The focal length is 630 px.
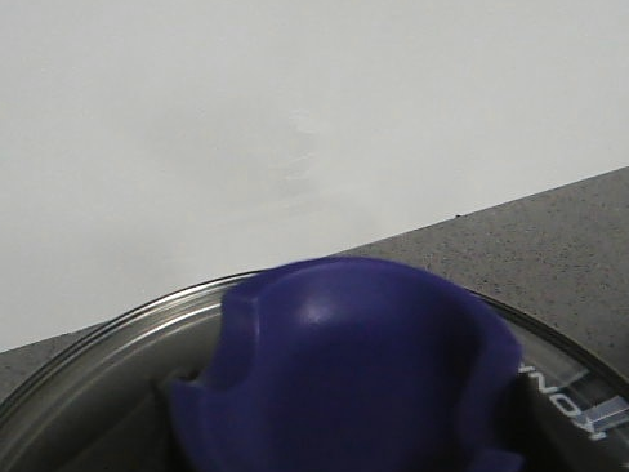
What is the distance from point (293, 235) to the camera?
43.2cm

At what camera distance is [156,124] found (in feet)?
1.143

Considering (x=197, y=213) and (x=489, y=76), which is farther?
(x=489, y=76)

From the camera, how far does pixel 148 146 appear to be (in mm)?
352

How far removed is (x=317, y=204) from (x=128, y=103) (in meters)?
0.142

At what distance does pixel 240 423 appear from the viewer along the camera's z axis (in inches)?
4.01

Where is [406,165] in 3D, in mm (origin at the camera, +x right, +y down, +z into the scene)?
(65, -50, 447)

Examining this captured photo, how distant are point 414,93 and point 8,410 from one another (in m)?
0.319

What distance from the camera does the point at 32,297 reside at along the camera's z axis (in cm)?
36.9

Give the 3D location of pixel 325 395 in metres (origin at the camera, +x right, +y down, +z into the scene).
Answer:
(0.002, 0.027, 0.110)

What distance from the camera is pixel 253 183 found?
0.396 m

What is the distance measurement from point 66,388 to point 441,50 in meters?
0.320

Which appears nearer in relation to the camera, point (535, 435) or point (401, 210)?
point (535, 435)

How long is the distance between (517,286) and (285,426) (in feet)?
1.176

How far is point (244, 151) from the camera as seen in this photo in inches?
15.01

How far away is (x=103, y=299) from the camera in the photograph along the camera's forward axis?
390 mm

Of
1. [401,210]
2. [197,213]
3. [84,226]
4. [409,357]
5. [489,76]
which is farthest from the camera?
[401,210]

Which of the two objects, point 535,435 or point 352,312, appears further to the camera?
point 352,312

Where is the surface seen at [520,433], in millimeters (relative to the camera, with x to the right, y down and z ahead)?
(33, 31, 99)

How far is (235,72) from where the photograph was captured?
0.354m

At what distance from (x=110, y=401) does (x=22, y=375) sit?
213 mm

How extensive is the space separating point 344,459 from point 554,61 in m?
0.430

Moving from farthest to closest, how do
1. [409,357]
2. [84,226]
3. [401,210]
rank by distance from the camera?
1. [401,210]
2. [84,226]
3. [409,357]
